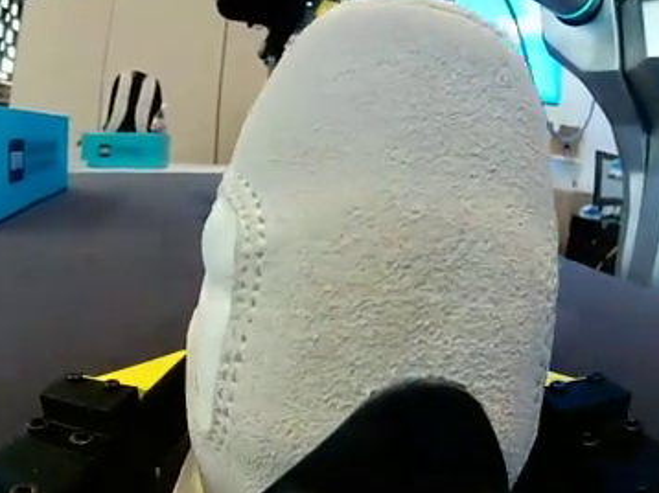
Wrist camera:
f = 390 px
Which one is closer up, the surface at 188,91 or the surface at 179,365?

the surface at 179,365

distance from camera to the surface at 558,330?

21.8 centimeters

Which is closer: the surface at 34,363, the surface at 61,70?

the surface at 34,363

